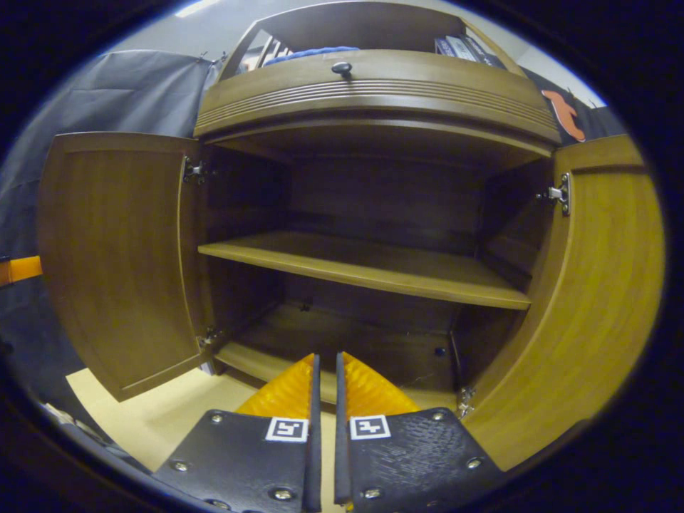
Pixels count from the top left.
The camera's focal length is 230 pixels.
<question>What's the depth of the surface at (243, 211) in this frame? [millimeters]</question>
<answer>437</answer>
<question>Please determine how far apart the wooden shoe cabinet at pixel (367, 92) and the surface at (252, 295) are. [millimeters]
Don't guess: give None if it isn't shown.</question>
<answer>531</answer>
